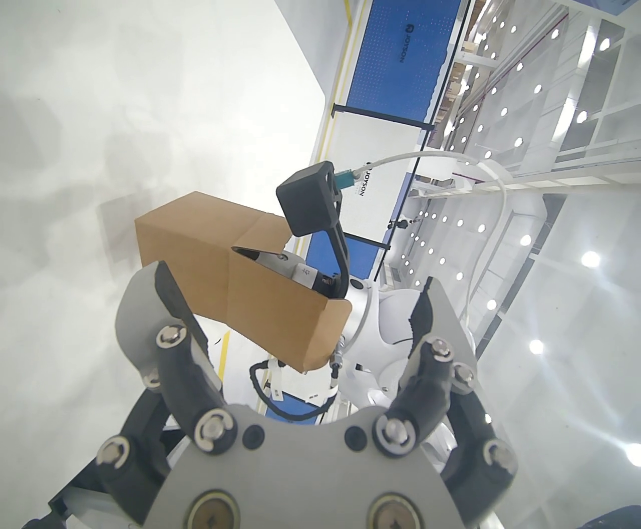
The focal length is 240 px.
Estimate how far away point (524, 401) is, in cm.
394.7
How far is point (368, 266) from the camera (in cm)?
315.3
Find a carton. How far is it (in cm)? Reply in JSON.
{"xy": [186, 236], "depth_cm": 17.5}
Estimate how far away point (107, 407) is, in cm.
27.5
